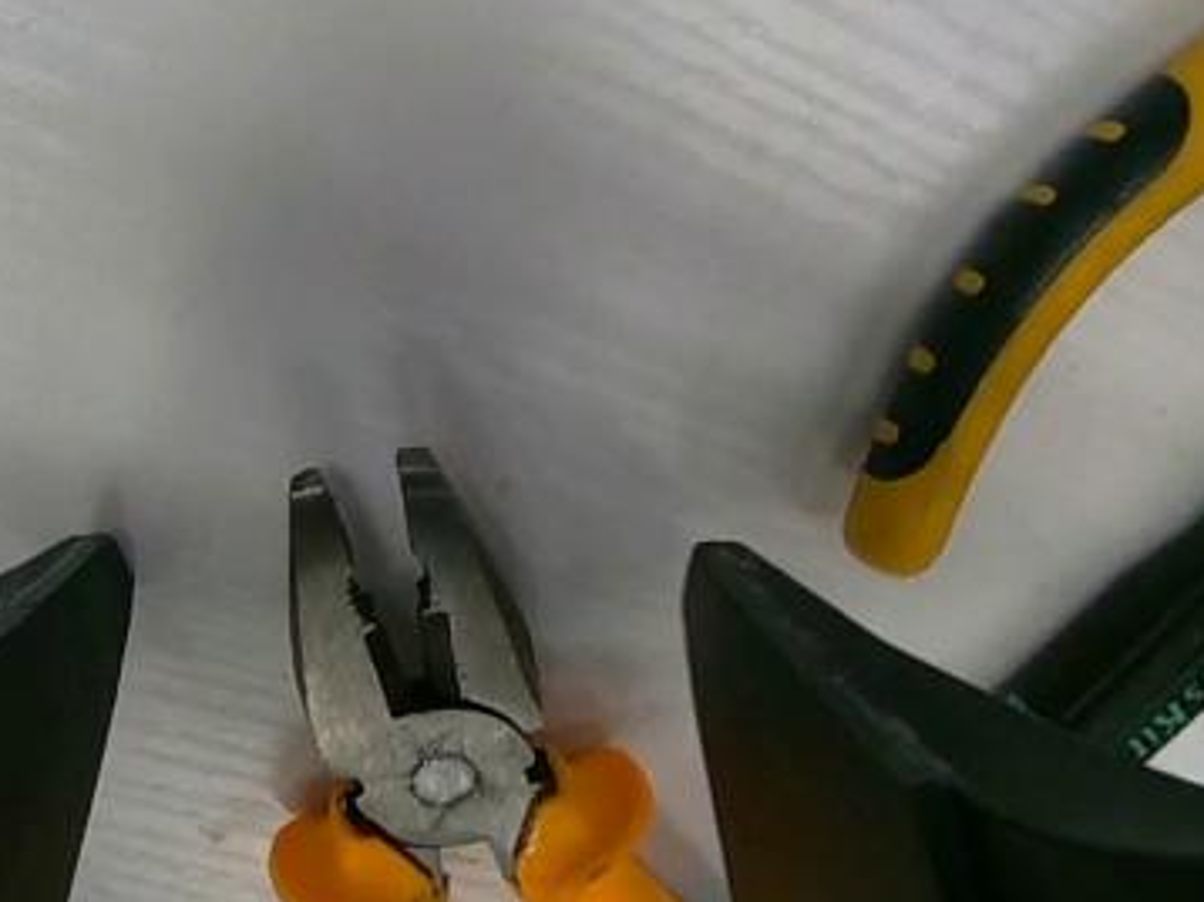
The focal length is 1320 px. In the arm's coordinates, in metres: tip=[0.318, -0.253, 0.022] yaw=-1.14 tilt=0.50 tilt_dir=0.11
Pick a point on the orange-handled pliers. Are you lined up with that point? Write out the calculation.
Orange-handled pliers: pixel (435, 748)
Spot straight below the gripper: (405, 565)
Error right in the image ≈ 0.003 m
Error up in the image ≈ -0.020 m
Image right, in the arm's axes = (cos(yaw), sin(yaw)) = (cos(-1.14), sin(-1.14)) = (0.418, -0.909)
Image up, in the arm's axes = (-sin(yaw), cos(yaw)) = (0.909, 0.418)
Move = error right * image right + error up * image up = 0.003 * (0.418, -0.909) + (-0.020) * (0.909, 0.418) = (-0.017, -0.011) m
Target = tip + move = (0.318, -0.253) + (-0.017, -0.011) = (0.301, -0.264) m
Length of the move = sqrt((-0.017)^2 + (-0.011)^2) = 0.02025 m
Lined up (within 0.02 m)? 0.02025 >= 0.02, so no
